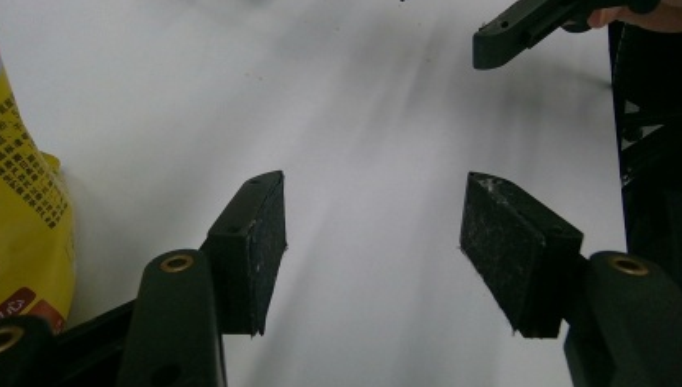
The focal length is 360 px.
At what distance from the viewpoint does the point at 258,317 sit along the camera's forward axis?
0.08 meters

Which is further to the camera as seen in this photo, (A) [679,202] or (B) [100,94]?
(A) [679,202]

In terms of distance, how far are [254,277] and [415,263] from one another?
133 mm

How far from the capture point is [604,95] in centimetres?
31.7

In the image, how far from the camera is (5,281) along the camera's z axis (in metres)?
0.10

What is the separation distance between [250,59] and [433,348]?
0.20 metres

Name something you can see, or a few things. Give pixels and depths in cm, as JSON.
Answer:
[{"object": "pouch", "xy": [23, 210], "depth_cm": 9.4}]

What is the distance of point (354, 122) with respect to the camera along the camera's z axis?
0.23 metres

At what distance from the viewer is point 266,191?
0.09m

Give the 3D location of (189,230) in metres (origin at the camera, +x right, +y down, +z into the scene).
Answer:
(-0.073, 0.018, 0.171)

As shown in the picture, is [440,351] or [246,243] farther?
[440,351]

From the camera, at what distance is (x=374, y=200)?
20.6cm

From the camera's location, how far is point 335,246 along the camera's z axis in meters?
0.19

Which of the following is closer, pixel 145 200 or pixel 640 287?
pixel 640 287

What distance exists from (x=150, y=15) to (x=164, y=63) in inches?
1.67

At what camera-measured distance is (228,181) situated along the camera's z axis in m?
0.19

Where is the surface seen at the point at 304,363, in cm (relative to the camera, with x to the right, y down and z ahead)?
(-1.6, 7.5, 15.7)

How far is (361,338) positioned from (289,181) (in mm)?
90
